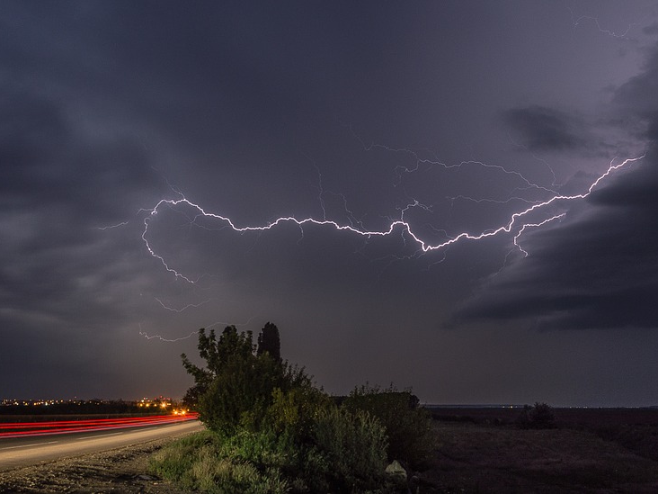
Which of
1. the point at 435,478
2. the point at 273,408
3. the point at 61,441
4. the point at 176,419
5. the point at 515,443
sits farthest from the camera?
the point at 176,419

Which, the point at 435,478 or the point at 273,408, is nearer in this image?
the point at 273,408

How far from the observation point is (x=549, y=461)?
33.1 meters

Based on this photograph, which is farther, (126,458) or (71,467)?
(126,458)

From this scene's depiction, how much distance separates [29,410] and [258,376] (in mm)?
66475

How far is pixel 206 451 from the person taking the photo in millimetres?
18063

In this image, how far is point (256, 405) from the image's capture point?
65.5 feet

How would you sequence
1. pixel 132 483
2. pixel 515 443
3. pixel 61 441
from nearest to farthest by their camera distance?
pixel 132 483 → pixel 61 441 → pixel 515 443

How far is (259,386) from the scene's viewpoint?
20994mm

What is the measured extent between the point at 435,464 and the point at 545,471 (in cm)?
540

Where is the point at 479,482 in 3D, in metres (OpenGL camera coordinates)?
(5.51, -8.64, -24.87)

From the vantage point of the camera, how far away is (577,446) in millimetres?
42347

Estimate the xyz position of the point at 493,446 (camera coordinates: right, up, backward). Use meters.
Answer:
(9.62, -11.74, -39.82)

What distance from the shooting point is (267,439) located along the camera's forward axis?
17.7m

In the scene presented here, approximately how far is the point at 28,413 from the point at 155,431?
35.5 m

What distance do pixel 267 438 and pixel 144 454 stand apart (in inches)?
243

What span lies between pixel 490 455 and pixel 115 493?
88.5ft

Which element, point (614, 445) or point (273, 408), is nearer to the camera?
point (273, 408)

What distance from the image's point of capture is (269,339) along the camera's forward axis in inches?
2075

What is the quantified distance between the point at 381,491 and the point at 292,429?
3.10 m

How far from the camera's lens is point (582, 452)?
38.9 metres

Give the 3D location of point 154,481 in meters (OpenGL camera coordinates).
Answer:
(-3.80, -5.12, -15.06)

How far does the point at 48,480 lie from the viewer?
13.3 meters
